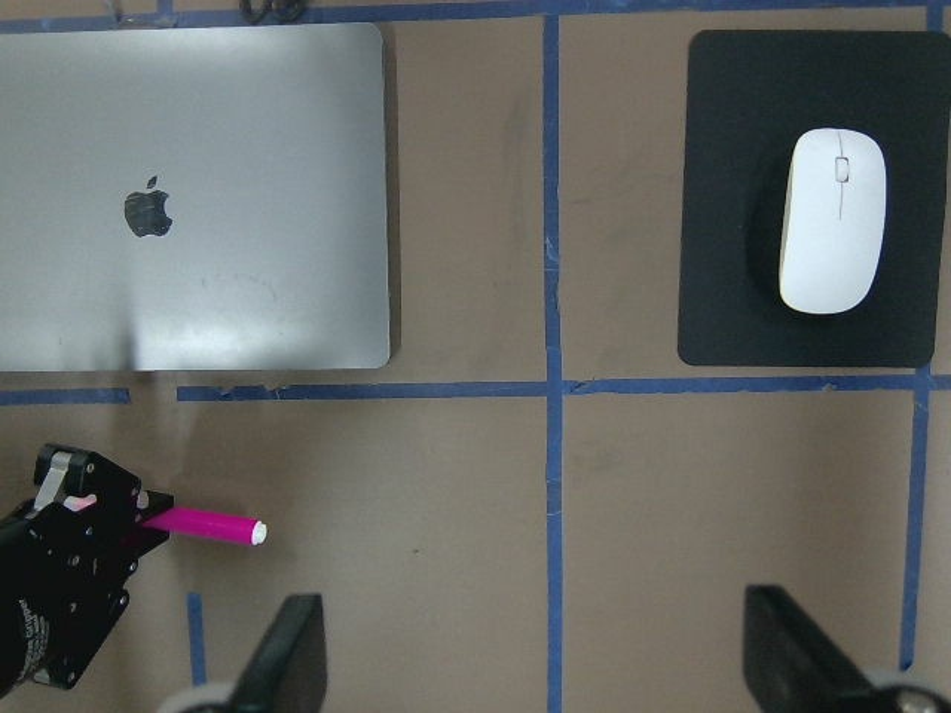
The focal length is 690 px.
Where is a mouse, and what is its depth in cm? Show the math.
Position in the image: (834, 222)
Opposite edges: (824, 314), (843, 127)
Size in pixels = sqrt((843 - 824)**2 + (314 - 127)**2) = 188 px
Physical size ~ 11.1 cm
Distance = focal length * physical size / size in pixels = 690 * 11.1 / 188 = 40.7 cm
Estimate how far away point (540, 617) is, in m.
0.467
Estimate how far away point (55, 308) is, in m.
0.444
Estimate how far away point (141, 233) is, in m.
0.437
